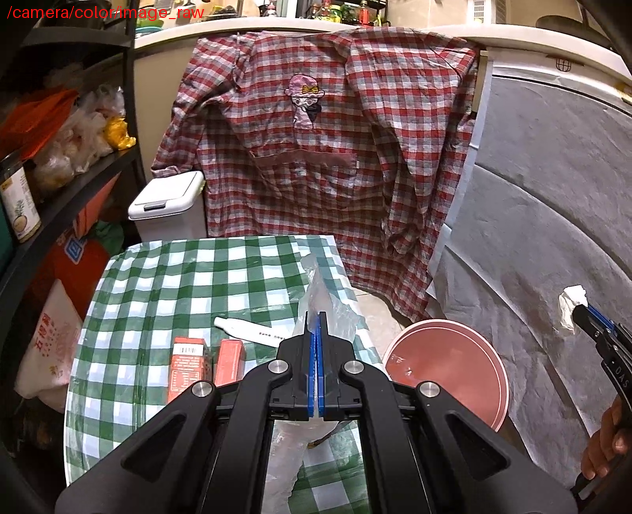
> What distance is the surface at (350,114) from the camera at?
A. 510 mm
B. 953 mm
A
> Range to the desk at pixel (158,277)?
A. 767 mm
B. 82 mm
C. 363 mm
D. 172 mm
C
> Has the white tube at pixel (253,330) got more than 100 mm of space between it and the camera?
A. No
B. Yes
B
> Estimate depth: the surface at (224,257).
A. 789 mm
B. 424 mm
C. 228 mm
B
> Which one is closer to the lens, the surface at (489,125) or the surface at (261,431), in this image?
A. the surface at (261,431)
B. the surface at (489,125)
A
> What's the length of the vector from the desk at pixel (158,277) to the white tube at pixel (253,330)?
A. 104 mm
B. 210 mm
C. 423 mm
B
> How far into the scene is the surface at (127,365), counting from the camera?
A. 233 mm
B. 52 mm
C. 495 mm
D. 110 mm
A
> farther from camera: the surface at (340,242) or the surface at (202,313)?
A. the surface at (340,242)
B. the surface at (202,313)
A
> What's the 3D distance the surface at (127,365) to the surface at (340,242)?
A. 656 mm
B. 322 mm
A
